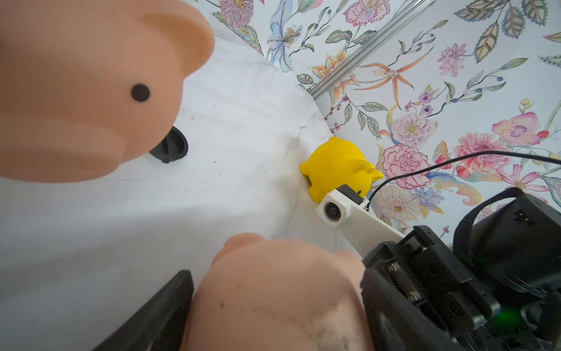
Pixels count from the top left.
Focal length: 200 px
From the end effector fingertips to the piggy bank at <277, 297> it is 0.9 inches.
